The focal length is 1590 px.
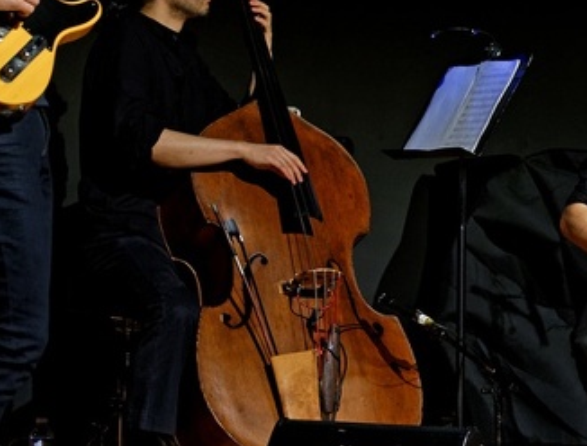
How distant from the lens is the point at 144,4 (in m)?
4.82

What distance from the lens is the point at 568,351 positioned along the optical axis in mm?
5703

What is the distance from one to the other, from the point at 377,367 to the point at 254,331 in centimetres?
36

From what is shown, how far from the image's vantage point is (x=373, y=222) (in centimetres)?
596

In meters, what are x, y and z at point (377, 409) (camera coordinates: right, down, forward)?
(0.22, 0.49, 4.24)

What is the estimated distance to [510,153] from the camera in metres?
6.09

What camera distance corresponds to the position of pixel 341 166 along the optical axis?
4.43 m

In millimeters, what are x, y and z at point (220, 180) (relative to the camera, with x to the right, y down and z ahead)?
(-194, -114, 4279)

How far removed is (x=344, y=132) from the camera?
19.4 ft

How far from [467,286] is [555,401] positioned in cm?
51

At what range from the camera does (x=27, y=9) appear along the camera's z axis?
2822 millimetres

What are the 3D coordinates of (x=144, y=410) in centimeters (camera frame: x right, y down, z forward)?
(-39, 50, 428)

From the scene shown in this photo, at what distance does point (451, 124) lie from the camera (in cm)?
472

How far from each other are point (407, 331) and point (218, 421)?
5.99 feet

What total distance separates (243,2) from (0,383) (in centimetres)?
187

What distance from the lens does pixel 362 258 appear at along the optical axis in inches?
237
